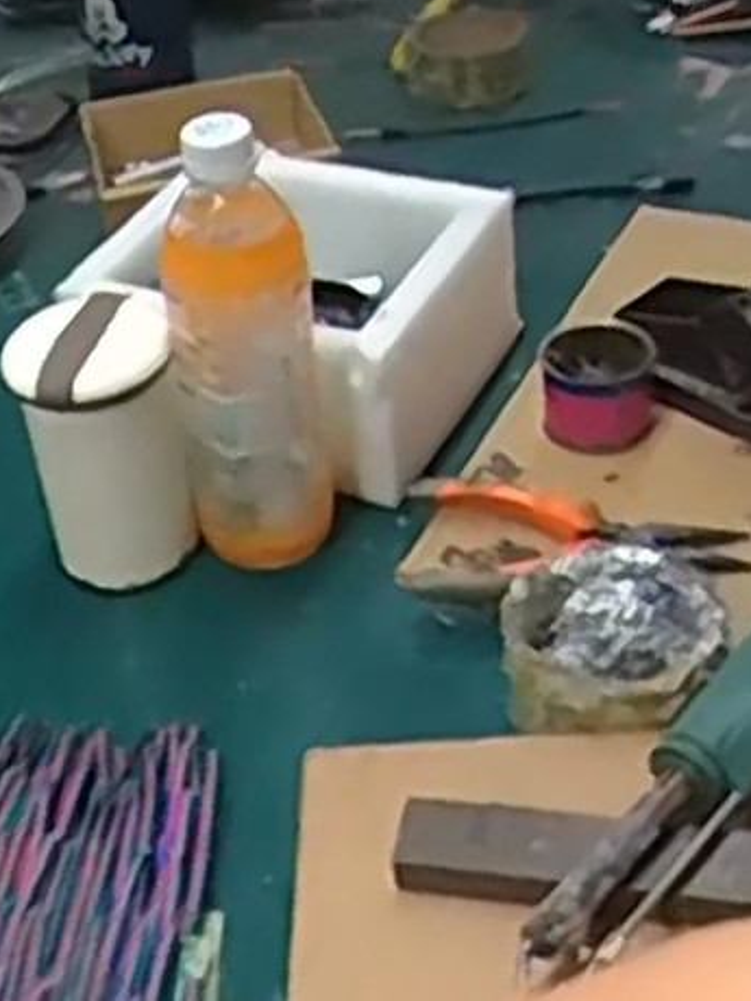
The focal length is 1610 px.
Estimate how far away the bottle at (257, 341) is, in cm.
71.0
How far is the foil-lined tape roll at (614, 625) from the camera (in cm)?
62.1
